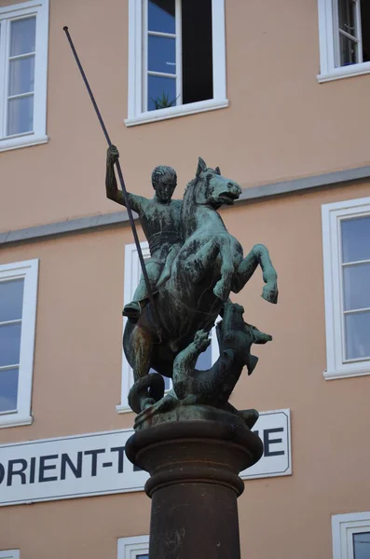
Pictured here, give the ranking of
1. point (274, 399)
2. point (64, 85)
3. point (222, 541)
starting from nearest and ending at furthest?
point (222, 541), point (274, 399), point (64, 85)

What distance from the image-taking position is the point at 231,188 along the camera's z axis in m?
9.13

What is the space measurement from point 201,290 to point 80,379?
6163 millimetres

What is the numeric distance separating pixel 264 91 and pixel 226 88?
0.40m

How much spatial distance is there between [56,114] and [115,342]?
109 inches

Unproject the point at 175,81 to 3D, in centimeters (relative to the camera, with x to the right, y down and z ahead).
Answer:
(-9, -200, 1628)

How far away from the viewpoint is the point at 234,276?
8844 mm

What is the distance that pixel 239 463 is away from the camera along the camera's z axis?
8758mm

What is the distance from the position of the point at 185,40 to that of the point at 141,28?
0.48 m

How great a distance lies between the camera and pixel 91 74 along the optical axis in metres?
16.4

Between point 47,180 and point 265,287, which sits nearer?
point 265,287

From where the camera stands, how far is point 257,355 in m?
14.2

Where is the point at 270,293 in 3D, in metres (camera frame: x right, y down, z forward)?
(0.46, 0.08, 8.65)

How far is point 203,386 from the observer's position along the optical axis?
874 cm

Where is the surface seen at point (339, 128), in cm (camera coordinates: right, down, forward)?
(144, -141, 1502)

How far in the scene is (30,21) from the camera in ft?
56.0

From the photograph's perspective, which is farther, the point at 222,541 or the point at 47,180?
the point at 47,180

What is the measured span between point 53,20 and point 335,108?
11.5 ft

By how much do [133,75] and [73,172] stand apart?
1.16m

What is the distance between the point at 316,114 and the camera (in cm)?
1518

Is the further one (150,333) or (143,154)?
(143,154)

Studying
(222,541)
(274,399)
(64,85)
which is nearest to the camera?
(222,541)

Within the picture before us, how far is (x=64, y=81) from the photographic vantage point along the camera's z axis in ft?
54.2
